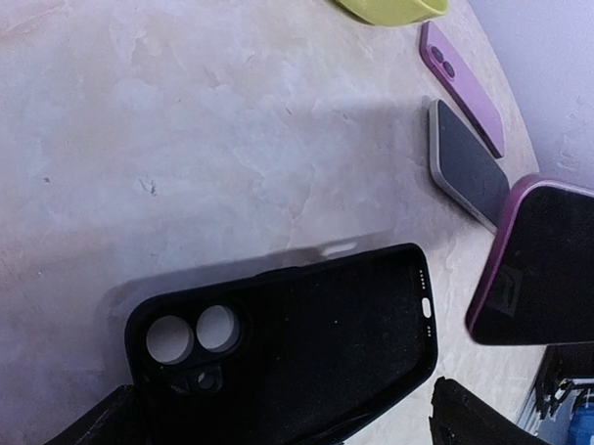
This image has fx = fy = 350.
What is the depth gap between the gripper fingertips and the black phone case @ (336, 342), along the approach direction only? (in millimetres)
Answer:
45 mm
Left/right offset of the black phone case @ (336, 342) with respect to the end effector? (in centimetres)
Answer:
2.2 cm right
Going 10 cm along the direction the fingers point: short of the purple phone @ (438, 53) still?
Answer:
yes
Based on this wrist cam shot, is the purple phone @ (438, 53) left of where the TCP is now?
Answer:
no
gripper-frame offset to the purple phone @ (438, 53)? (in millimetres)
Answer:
135 mm right, 119 mm up, 229 mm forward
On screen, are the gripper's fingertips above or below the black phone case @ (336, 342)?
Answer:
below
